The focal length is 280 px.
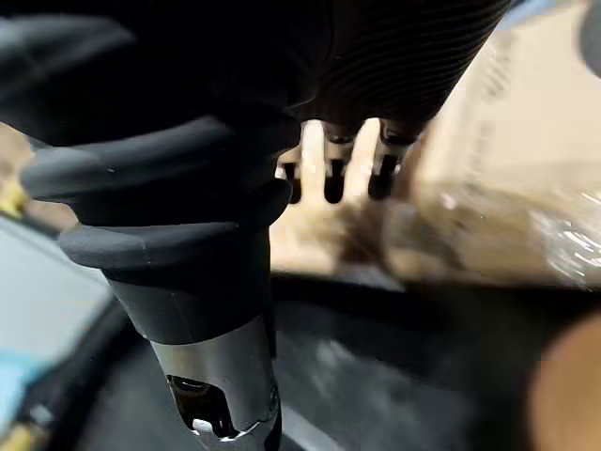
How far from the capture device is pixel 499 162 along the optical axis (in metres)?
0.091

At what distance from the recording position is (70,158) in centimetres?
5.5

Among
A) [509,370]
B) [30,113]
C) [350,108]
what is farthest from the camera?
[509,370]

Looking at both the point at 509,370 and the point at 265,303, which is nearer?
the point at 265,303

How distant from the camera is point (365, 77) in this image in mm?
68

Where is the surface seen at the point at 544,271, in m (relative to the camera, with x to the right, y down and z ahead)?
(0.068, 0.009, 0.077)

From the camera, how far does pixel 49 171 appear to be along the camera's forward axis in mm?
60

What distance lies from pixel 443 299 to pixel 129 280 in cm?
10.9

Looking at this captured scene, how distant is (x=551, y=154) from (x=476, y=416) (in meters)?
0.116

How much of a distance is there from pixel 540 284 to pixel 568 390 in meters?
0.054

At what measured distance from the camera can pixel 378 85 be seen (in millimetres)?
69

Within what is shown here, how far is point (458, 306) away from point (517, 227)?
39 millimetres

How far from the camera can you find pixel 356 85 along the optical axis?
0.231ft

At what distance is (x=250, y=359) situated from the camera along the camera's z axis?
8.0 cm

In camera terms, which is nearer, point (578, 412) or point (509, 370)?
point (578, 412)

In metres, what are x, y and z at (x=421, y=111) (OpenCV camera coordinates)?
(0.034, -0.034, 0.076)

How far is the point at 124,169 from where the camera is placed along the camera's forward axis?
5.2 cm

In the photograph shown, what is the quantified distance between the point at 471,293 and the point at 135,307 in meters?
0.112

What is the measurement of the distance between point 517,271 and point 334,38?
78mm

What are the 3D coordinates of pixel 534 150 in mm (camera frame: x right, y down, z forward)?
(72, -26, 85)

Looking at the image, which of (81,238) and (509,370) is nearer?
(81,238)

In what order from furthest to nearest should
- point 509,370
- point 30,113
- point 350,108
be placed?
point 509,370 → point 350,108 → point 30,113

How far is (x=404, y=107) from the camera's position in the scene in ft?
0.244
